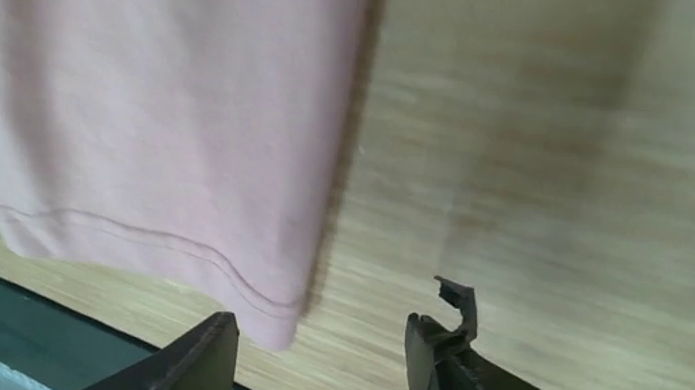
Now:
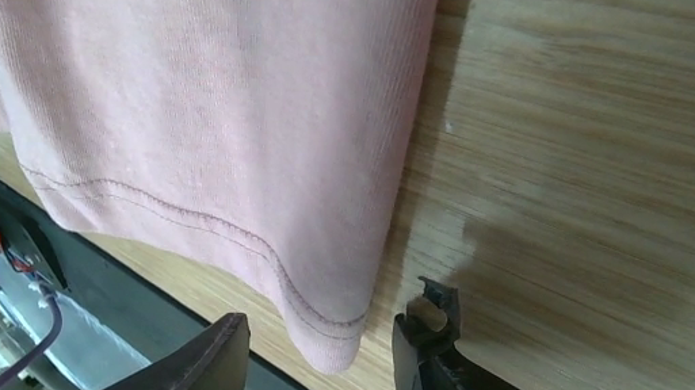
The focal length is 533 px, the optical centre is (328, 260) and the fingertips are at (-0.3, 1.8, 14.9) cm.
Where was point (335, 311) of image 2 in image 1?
[284, 296]
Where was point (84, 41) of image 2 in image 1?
[69, 95]
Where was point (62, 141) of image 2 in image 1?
[36, 177]
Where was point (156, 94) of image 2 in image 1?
[131, 136]
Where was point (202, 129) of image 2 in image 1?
[169, 162]
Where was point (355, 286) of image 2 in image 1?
[299, 274]
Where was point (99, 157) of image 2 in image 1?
[66, 191]
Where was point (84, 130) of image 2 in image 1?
[56, 168]
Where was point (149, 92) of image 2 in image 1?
[125, 135]
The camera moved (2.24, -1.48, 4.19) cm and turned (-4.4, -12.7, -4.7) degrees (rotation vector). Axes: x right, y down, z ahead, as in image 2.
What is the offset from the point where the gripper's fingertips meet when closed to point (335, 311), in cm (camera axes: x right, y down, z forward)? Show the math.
Match in image 1: (284, 296)
Lens distortion: small
With the camera's turn undone = (284, 296) rotated by (4.4, 12.7, 4.7) degrees = (401, 256)
Disparity in x = 401 - 335 = 66 px
Pixels from centre = 401 - 328 = 73 px
Depth = (focal length * move right - pixels from centre * move ahead) / disparity = (533 * 2.24 - 73 * 4.19) / 66 = (1193.92 - 305.87) / 66 = 888.05 / 66 = 13.5 cm
Right of the camera = (x - centre x) * depth / focal length = (335 - 328) * 13.5 / 533 = 0.2 cm
Down from the camera = (y - centre y) * depth / focal length = (311 - 260) * 13.5 / 533 = 1.3 cm
Offset = (right, down, depth) - fingertips = (0.2, 1.3, 13.5) - (-0.3, 1.8, 14.9) = (0.5, -0.5, -1.4) cm
Between the fingers? maybe
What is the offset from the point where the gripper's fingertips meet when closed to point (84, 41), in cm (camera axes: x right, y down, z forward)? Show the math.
Match in image 1: (69, 95)
Lens distortion: small
With the camera's turn undone = (69, 95) rotated by (4.4, 12.7, 4.7) degrees = (213, 48)
Disparity in x = 213 - 84 = 129 px
Pixels from centre = 213 - 328 = -115 px
Depth = (focal length * move right - pixels from centre * move ahead) / disparity = (533 * 2.24 - (-115) * 4.19) / 129 = (1193.92 - (-481.85)) / 129 = 1675.77 / 129 = 13.0 cm
Right of the camera = (x - centre x) * depth / focal length = (84 - 328) * 13.0 / 533 = -6.0 cm
Down from the camera = (y - centre y) * depth / focal length = (41 - 260) * 13.0 / 533 = -5.3 cm
Offset = (right, down, depth) - fingertips = (-6.0, -5.3, 13.0) - (-0.3, 1.8, 14.9) = (-5.7, -7.1, -1.9) cm
Between the fingers? no
